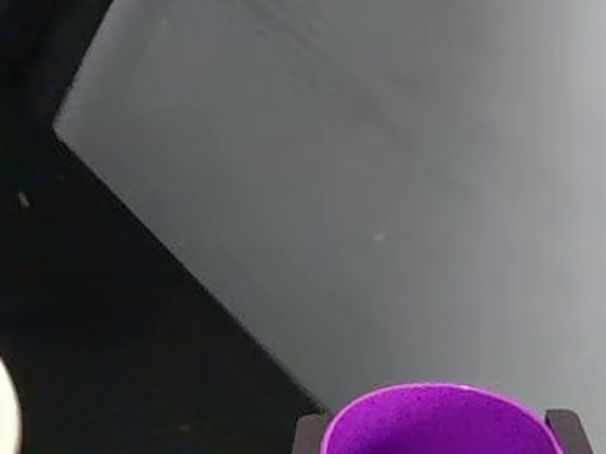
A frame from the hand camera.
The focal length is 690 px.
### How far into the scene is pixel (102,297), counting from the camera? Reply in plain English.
Along the camera's viewing axis, pixel (102,297) is 0.446 metres out.

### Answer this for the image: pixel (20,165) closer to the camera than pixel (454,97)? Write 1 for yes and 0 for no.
1

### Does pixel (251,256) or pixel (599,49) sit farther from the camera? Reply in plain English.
Between pixel (251,256) and pixel (599,49), the one lying at greater depth is pixel (251,256).

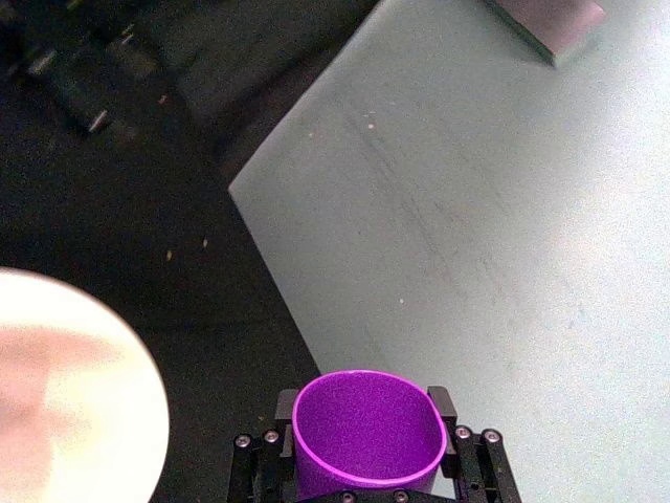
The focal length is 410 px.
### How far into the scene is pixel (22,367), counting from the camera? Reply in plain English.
Along the camera's viewing axis, pixel (22,367) is 0.217 metres out.

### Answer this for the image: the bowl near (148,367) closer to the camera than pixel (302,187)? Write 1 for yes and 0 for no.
1

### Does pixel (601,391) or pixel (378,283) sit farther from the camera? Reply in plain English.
Between pixel (601,391) and pixel (378,283), the one lying at greater depth is pixel (378,283).

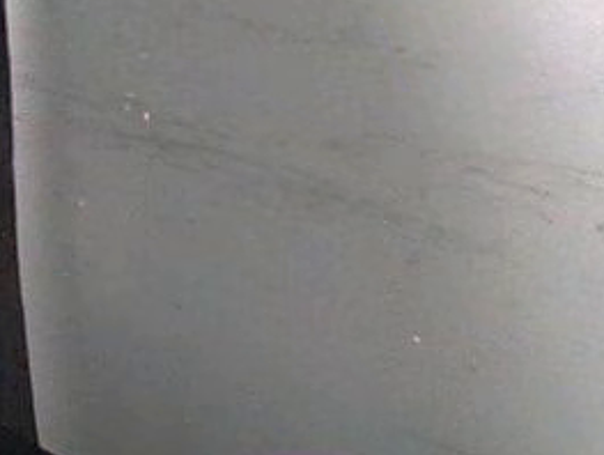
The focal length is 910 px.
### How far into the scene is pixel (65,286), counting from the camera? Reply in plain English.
Along the camera's viewing axis, pixel (65,286) is 1.033 metres out.

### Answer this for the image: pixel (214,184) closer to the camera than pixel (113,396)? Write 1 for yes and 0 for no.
1

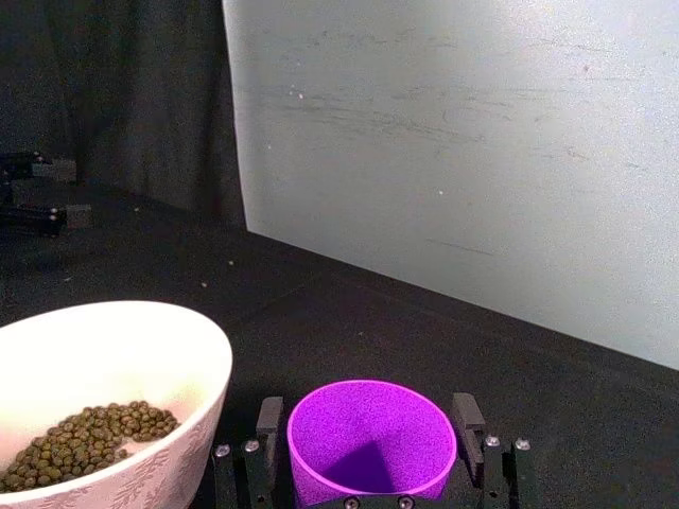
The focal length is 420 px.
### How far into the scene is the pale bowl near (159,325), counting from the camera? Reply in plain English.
Along the camera's viewing axis, the pale bowl near (159,325) is 0.249 metres out.

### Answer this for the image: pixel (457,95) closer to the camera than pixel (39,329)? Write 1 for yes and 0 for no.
0

